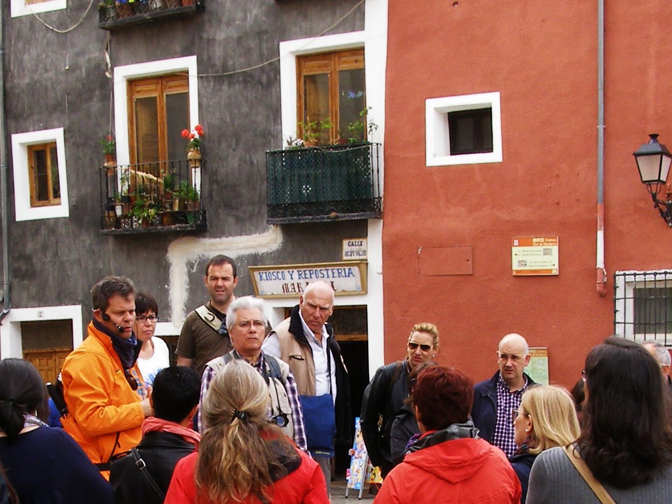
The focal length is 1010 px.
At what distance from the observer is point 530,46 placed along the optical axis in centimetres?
1188

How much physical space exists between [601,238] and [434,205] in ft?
6.97

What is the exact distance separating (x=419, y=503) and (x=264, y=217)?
32.6ft

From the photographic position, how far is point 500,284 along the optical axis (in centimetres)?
1205

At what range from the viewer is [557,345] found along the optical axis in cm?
1168

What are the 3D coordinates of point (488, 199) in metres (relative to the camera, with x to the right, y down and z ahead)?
(1.84, -0.63, 12.14)

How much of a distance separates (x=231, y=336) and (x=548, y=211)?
22.7 feet

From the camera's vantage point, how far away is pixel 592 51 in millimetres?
11541

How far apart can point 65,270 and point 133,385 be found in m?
10.3

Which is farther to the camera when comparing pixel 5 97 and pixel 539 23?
pixel 5 97

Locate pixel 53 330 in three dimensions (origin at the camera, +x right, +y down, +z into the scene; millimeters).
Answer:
(-4420, 1235, 15733)

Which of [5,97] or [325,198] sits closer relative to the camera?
[325,198]

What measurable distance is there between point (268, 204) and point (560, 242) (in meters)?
3.84

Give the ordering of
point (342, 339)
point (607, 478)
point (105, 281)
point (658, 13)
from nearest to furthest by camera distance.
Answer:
point (607, 478), point (105, 281), point (658, 13), point (342, 339)

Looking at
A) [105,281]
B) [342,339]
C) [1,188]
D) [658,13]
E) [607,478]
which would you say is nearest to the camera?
[607,478]

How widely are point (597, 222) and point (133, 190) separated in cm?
652

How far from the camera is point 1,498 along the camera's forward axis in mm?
3949

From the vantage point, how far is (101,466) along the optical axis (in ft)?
17.0

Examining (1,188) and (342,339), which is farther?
(1,188)

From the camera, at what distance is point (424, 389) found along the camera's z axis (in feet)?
13.3

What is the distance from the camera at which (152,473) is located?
3965 mm

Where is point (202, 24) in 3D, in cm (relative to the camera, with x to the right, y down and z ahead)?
(-188, -320, 1410)

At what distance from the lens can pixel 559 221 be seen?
38.5 feet
